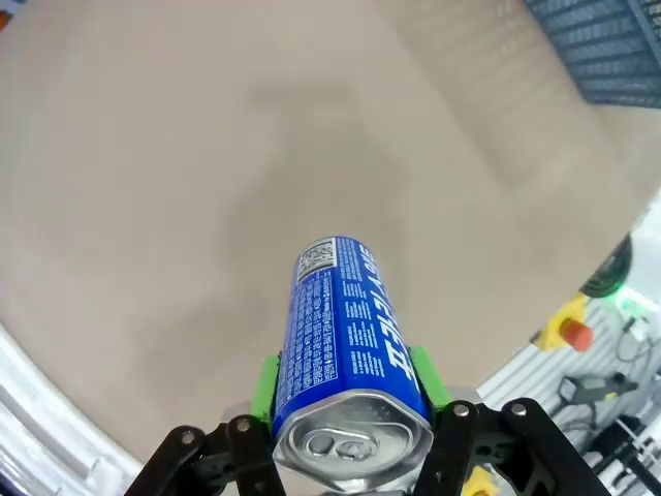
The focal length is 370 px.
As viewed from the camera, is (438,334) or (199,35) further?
(438,334)

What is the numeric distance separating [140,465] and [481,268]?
413 mm

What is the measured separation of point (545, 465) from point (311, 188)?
9.75 inches

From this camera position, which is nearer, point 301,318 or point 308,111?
point 301,318

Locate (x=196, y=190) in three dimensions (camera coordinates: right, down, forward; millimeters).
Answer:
(-110, -59, 271)

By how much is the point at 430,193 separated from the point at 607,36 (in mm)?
215

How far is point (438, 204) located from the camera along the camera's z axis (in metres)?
0.30

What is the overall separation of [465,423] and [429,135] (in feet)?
0.81

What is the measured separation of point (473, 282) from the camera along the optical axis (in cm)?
32.7

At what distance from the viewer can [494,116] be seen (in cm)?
28.9

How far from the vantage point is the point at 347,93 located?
26.8 centimetres

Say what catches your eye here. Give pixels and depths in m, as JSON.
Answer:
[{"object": "can", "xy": [346, 332], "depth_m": 0.123}]

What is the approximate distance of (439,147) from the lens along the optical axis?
29.0 centimetres

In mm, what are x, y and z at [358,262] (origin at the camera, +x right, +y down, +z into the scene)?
(9, -2, 170)

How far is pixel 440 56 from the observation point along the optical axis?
26.9cm

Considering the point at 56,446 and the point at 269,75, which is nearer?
the point at 269,75

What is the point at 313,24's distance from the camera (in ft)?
0.82

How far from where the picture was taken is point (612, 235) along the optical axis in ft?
1.11
